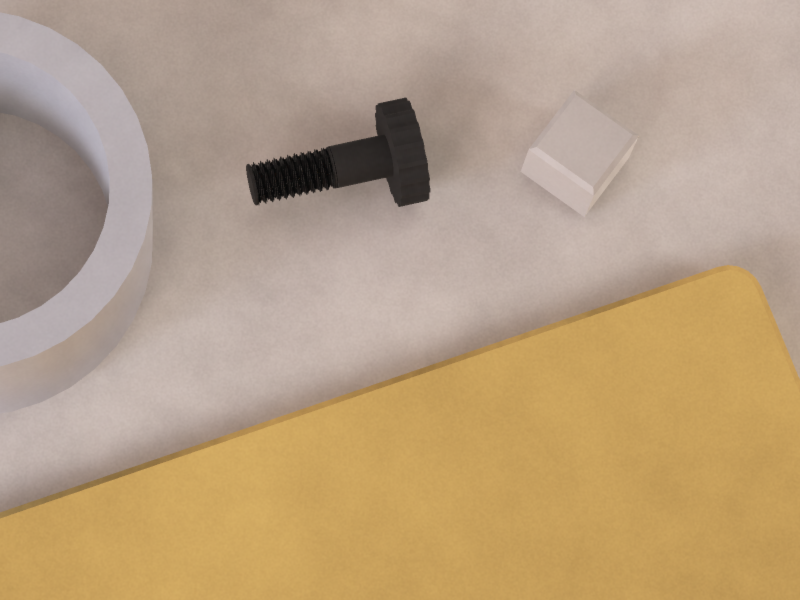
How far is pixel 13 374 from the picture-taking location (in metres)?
0.76

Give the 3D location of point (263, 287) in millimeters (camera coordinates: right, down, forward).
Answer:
(-37, -3, 810)

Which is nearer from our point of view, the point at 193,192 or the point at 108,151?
the point at 108,151

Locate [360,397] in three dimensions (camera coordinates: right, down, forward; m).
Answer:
(-0.011, 0.026, 0.791)

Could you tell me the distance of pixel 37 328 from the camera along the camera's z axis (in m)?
0.75

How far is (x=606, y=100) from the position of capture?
832 mm

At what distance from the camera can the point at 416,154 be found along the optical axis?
79.5 cm

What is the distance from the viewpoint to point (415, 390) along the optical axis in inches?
31.20

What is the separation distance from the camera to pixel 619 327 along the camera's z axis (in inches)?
31.57

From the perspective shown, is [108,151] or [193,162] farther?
[193,162]

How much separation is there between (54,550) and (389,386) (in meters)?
0.10

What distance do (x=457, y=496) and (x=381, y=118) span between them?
105 millimetres

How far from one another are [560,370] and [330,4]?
12.5 cm

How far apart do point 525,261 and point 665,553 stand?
0.09 m

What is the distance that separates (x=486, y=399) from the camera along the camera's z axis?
79.3 centimetres

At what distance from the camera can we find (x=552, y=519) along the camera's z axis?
2.578 ft

